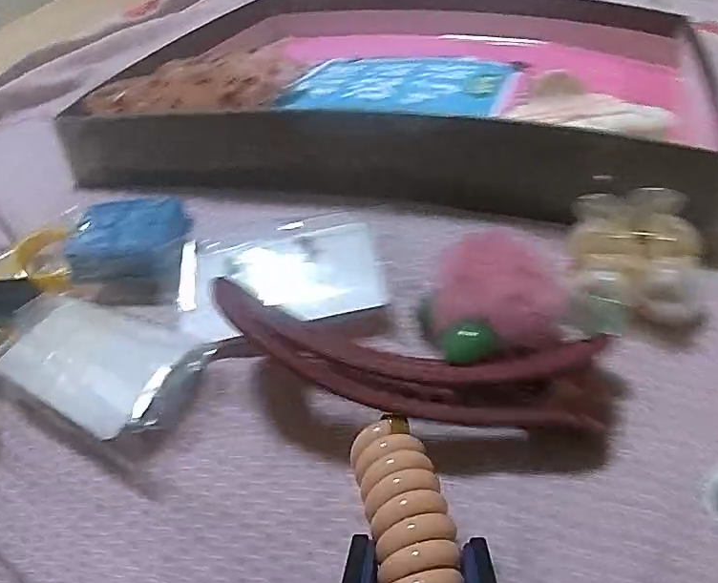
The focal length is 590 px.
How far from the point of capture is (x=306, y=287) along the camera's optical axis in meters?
0.178

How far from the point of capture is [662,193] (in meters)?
0.165

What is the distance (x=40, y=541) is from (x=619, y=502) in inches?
6.12

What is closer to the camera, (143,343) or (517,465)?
(517,465)

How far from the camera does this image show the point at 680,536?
0.376 feet

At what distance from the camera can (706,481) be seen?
12.3cm

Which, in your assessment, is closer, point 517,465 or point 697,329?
point 517,465

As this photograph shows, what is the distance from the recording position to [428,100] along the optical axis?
0.289 metres

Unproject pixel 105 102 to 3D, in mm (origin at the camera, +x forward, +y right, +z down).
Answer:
(283, -135, -106)

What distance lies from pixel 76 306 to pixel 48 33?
0.908 m

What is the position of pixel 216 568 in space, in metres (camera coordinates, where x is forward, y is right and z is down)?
(0.127, -0.036, 0.065)

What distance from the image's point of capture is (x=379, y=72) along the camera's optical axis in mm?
327

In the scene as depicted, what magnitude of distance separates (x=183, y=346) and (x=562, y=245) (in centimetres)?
12.6

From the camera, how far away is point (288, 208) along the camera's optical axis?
229mm

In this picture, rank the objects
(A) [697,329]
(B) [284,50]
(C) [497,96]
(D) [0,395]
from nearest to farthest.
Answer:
(A) [697,329], (D) [0,395], (C) [497,96], (B) [284,50]

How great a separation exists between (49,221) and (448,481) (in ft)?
0.766

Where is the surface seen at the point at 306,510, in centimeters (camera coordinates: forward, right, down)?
(13.6, -1.3, 5.3)

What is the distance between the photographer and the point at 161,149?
0.248 m

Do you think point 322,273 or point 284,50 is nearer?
point 322,273

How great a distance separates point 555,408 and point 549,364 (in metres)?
0.011

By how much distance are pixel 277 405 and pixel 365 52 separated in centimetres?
29.0

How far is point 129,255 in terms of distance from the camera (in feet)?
0.647

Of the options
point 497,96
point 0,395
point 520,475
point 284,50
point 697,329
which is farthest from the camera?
point 284,50
